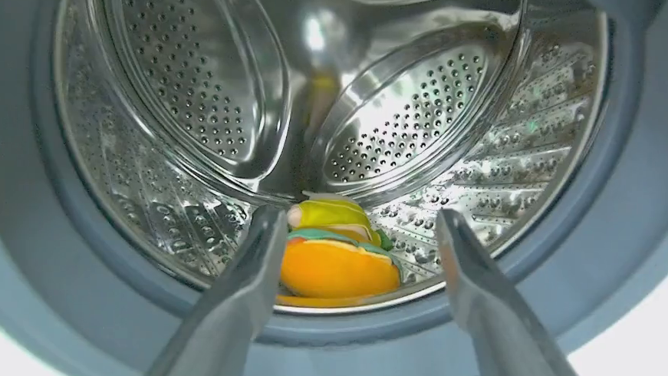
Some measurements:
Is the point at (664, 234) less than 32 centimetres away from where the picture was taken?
Yes.

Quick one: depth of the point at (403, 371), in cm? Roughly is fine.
25 centimetres.

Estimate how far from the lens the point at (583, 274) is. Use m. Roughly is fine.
0.23 metres.

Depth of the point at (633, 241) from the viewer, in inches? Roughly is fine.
8 inches.

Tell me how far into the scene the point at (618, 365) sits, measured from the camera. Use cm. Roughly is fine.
24 centimetres.

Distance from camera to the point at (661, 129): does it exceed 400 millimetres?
No.

